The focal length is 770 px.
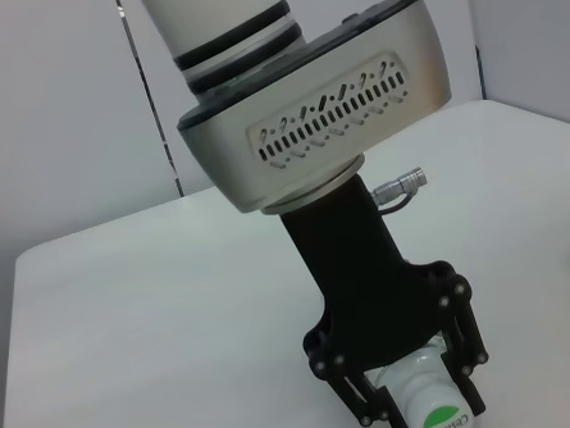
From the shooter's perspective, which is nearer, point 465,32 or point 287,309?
point 287,309

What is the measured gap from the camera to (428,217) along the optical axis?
0.70 m

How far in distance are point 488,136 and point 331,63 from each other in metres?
0.58

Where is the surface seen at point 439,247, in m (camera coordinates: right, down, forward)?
(0.128, 0.028, 0.640)

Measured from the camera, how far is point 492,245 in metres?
0.62

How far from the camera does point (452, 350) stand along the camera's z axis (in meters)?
0.40

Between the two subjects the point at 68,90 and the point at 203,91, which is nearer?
the point at 203,91

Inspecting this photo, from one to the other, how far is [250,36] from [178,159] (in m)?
0.60

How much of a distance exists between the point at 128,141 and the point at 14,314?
0.823 feet

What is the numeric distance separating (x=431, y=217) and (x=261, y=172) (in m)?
0.40

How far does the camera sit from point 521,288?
55.2cm

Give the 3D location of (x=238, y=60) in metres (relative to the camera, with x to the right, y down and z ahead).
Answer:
(-0.020, -0.066, 0.333)

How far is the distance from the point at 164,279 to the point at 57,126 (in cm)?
25.6

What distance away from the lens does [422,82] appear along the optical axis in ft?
1.06

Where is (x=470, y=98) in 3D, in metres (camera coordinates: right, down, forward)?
(0.237, -0.148, 0.986)

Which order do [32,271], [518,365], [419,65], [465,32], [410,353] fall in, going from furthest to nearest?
1. [465,32]
2. [32,271]
3. [518,365]
4. [410,353]
5. [419,65]

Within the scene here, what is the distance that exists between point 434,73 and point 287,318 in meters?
0.31

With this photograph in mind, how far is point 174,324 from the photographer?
24.78 inches

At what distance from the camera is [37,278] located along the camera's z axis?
792 millimetres

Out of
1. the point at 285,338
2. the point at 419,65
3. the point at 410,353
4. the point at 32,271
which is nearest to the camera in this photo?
the point at 419,65

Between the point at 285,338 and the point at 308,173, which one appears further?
the point at 285,338

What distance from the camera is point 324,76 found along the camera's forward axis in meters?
0.31

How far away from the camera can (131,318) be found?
2.168ft
